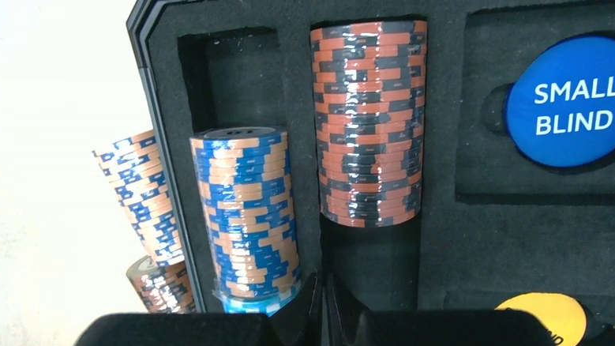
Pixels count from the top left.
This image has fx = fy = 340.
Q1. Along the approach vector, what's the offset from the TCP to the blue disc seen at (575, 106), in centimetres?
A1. ~3.3 cm

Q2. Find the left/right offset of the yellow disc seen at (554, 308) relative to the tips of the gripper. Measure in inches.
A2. Right: 4.3 in

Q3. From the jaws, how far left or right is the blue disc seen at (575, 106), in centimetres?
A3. Right: 9.7 cm

